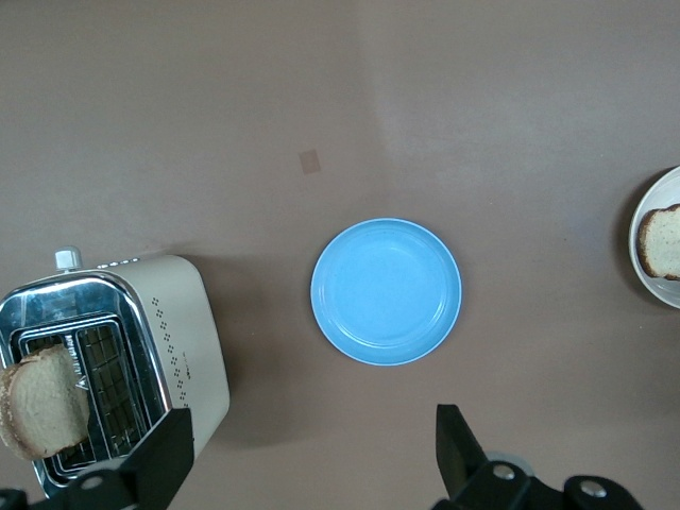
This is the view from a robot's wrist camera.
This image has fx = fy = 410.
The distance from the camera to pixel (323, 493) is 60 centimeters.
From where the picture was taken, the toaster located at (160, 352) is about 41 centimeters away.
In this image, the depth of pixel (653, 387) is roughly 57 centimeters.
